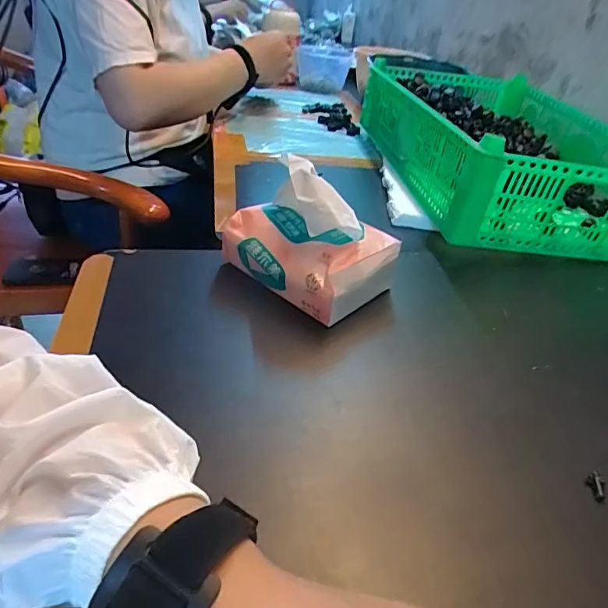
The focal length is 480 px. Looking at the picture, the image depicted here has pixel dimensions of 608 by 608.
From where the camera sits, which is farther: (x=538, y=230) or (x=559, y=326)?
(x=538, y=230)

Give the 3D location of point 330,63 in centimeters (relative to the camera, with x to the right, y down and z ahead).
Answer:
(6.7, -59.7, 118.9)

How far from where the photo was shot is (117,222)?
90.0 centimetres

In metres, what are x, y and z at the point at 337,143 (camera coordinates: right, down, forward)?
(0.059, -0.281, 0.839)

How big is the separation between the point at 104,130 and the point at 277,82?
1.188 feet

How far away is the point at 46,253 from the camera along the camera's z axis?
3.278 feet

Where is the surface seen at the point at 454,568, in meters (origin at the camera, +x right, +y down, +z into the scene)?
(0.078, 0.136, 0.246)

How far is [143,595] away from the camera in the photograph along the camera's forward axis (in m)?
0.160

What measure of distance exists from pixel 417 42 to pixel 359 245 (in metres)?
1.290

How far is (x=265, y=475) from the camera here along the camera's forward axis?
27.9cm

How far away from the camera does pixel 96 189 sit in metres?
0.734

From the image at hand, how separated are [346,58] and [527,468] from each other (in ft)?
3.713

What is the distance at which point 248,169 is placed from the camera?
2.200 feet

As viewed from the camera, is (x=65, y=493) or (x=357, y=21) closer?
(x=65, y=493)

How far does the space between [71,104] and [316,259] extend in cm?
63.9

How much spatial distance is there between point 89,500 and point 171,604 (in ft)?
0.194

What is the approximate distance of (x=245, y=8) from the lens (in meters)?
1.621

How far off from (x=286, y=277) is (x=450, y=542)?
0.747ft

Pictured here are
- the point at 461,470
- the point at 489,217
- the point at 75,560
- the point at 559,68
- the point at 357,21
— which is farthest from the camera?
the point at 357,21

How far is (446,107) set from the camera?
2.334 feet

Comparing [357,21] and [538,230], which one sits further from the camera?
[357,21]

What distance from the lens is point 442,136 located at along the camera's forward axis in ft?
1.815

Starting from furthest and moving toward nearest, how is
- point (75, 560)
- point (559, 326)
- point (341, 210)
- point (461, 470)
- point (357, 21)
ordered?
point (357, 21) > point (559, 326) > point (341, 210) > point (461, 470) > point (75, 560)
